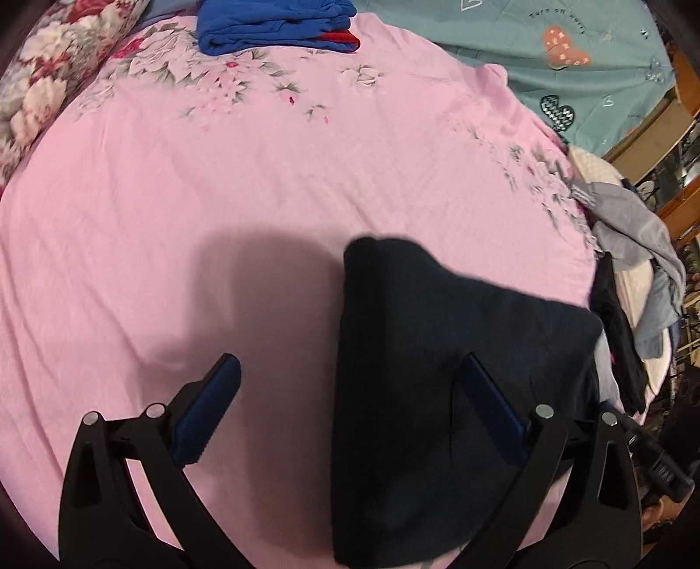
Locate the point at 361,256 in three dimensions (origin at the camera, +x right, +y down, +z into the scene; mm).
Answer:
(6, -12, 139)

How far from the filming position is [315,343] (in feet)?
0.478

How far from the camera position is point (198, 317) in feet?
0.420

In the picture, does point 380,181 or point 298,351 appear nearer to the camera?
point 298,351

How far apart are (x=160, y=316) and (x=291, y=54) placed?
30.3 cm

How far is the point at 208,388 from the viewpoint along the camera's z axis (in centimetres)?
8.2

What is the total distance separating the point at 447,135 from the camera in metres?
0.273

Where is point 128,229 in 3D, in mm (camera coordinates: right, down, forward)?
(-141, -32, 127)

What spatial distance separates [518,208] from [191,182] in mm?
346

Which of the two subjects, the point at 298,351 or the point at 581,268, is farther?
the point at 581,268

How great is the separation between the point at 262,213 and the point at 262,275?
0.141 ft

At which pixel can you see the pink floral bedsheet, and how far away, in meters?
(218,174), 0.161 meters

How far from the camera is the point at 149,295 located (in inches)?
4.77

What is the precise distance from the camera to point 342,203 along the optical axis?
18.7 centimetres

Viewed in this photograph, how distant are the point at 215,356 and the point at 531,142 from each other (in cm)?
56.4

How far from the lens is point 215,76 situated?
183mm

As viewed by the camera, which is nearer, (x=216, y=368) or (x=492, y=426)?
(x=492, y=426)

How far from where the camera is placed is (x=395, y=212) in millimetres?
202
